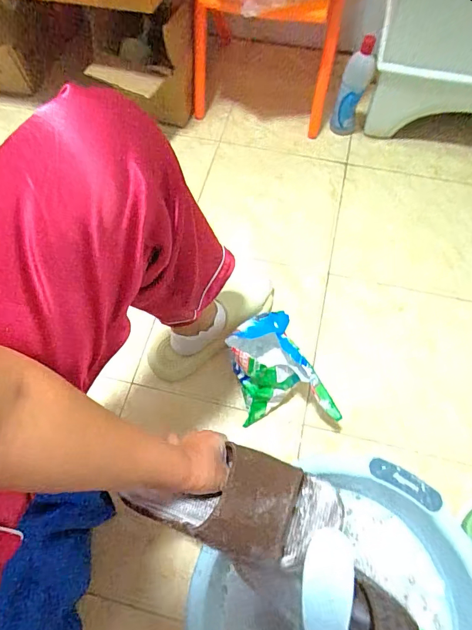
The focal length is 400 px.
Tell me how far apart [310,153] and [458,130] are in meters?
0.32

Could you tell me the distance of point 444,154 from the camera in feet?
2.90

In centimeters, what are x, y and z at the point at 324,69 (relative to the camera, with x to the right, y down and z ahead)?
(20.9, -57.5, 93.0)

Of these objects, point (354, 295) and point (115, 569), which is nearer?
point (115, 569)

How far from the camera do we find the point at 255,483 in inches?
17.44

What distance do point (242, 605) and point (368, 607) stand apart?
0.531 ft

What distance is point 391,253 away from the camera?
832 millimetres

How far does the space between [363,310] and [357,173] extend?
349mm

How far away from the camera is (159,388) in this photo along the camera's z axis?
71.6 centimetres

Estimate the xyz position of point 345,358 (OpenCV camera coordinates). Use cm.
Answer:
(20.7, 8.3, 74.9)

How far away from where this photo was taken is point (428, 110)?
0.85 meters

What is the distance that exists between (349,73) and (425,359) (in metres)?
0.60

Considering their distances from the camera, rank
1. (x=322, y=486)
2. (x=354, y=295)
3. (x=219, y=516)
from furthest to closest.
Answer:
(x=354, y=295) → (x=322, y=486) → (x=219, y=516)

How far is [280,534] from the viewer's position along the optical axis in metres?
0.43

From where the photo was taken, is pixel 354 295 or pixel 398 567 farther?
pixel 354 295

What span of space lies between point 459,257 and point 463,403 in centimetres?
30.6

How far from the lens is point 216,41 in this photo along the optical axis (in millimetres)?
954

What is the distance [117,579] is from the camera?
0.60 meters

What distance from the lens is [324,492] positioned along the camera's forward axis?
18.78 inches

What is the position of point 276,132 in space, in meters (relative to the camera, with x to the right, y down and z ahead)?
(0.101, -0.450, 0.979)

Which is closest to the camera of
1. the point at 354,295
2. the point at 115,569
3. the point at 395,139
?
the point at 115,569

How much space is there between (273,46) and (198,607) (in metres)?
1.19

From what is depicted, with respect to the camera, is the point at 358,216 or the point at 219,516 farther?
the point at 358,216
